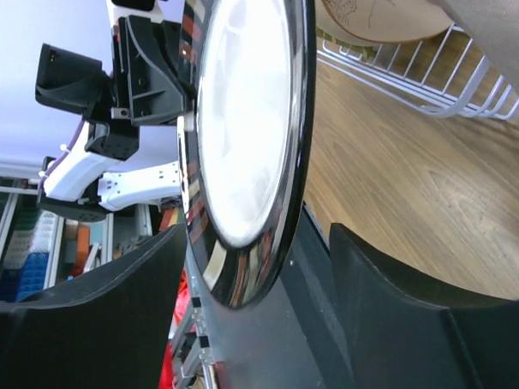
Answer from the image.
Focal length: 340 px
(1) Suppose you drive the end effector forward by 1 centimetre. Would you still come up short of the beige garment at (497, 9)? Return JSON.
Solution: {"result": true}
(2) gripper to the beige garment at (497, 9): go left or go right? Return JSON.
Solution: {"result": "right"}
